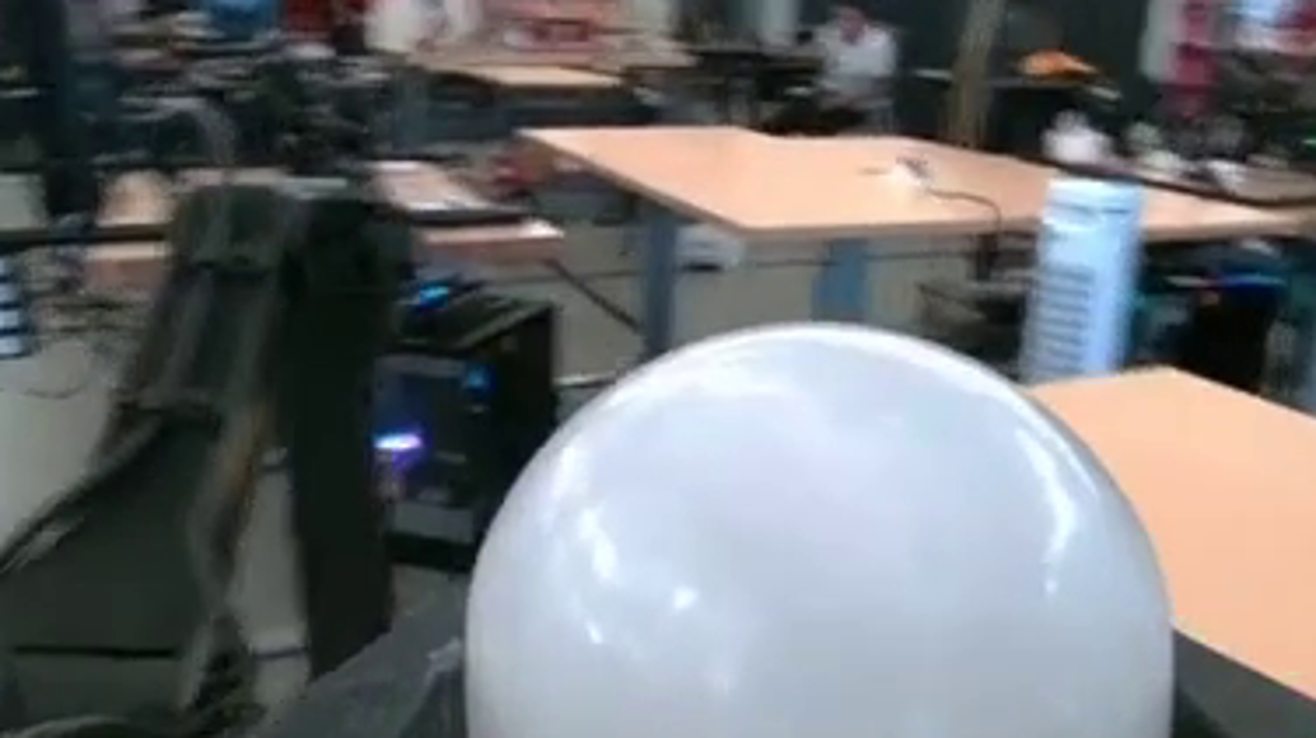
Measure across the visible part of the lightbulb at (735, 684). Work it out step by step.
Actual span ≈ 5.0 cm
Edges: (472, 658), (1168, 728)
Span in the image = √((1168 − 472)² + (728 − 658)²) = 700 px
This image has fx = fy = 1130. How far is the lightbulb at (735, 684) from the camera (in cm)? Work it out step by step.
Distance = focal length × actual span / span in the image = 1130 × 5.0 / 700 = 8.1 cm
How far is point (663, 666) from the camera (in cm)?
7.6
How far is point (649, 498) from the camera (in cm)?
8.1
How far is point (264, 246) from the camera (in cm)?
31.5
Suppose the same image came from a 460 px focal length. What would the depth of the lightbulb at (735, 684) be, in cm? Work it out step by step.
Distance = focal length × actual span / span in the image = 460 × 5.0 / 700 = 3.3 cm
